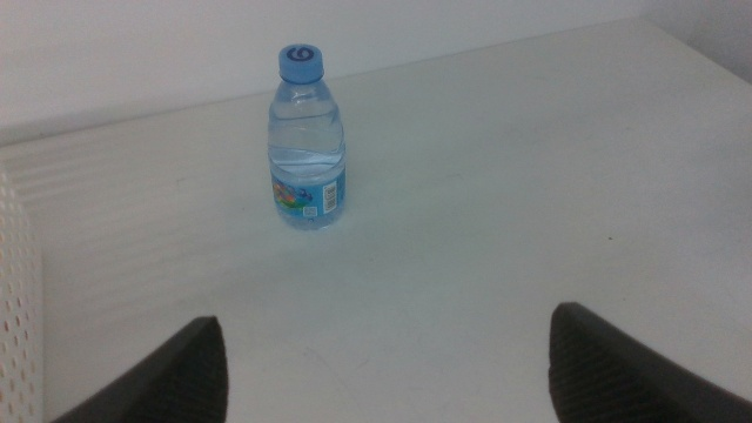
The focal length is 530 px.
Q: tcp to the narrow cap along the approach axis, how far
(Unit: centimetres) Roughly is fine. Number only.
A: 31
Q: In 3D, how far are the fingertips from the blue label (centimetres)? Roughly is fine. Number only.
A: 34
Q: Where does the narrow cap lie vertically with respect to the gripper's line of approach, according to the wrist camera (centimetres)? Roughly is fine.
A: 3 up
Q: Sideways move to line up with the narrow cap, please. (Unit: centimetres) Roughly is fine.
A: 6 to the left
